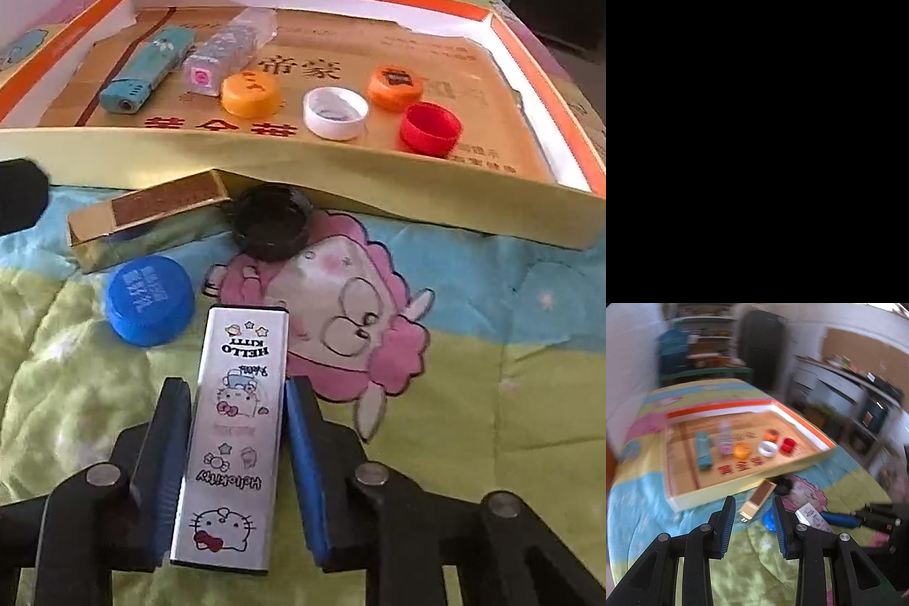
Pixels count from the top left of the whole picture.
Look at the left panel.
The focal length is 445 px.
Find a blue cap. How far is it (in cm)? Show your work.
Position in the image: (148, 299)
Endpoints: (104, 311), (195, 292)
Apparent span = √((195 - 104)² + (311 - 292)²) = 93 px
Physical span ≈ 3.1 cm
Depth = focal length × physical span / apparent span = 445 × 3.1 / 93 = 14.8 cm
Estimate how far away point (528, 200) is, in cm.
14.6
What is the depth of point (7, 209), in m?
0.093
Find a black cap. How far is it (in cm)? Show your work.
Position in the image: (271, 223)
Endpoints: (232, 236), (312, 207)
Apparent span = √((312 - 232)² + (236 - 207)²) = 85 px
Physical span ≈ 3.1 cm
Depth = focal length × physical span / apparent span = 445 × 3.1 / 85 = 16.2 cm
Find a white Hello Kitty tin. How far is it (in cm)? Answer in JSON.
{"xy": [241, 421], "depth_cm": 11.1}
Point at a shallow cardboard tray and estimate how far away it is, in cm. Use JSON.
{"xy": [519, 212], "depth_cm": 15.2}
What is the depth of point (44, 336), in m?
0.145
